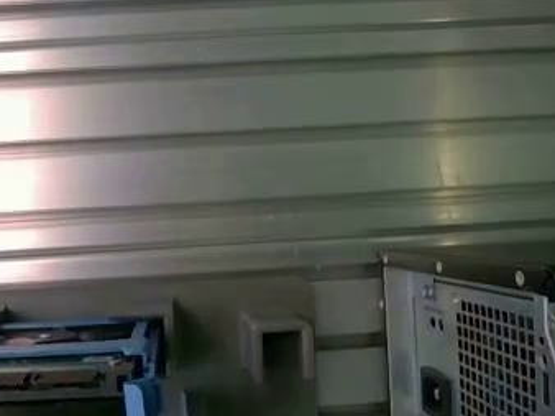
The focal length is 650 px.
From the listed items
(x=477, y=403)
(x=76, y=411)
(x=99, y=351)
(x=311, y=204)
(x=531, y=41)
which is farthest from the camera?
(x=531, y=41)

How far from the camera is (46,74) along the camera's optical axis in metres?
0.355

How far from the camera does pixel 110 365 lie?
21.5 cm

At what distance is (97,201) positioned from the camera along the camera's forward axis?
14.07 inches

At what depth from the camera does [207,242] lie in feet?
1.204

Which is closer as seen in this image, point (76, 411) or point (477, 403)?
point (76, 411)

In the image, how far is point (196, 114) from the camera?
368 millimetres

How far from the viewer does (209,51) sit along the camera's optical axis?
0.370 metres

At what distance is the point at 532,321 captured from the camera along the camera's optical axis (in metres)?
0.231

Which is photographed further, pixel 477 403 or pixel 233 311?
pixel 233 311

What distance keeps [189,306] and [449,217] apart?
158mm

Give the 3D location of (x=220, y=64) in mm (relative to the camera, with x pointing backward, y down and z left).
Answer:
(-371, -82, 33)

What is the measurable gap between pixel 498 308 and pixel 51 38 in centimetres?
26.8

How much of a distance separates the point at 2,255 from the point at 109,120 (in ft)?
0.318

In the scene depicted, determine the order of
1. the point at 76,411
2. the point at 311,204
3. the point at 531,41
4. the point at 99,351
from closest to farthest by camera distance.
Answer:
the point at 76,411, the point at 99,351, the point at 311,204, the point at 531,41

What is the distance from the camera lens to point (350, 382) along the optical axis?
377mm

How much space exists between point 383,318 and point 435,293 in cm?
4.9

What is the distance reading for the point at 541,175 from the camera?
1.315 ft

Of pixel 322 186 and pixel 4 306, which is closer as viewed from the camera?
pixel 4 306

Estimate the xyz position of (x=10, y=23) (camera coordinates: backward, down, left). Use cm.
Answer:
(-35.2, -10.5, 15.1)

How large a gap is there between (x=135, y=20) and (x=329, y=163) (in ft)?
0.451

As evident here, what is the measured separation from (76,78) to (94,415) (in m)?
0.215

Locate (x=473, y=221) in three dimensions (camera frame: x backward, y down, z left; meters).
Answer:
(-0.393, 0.008, -0.111)
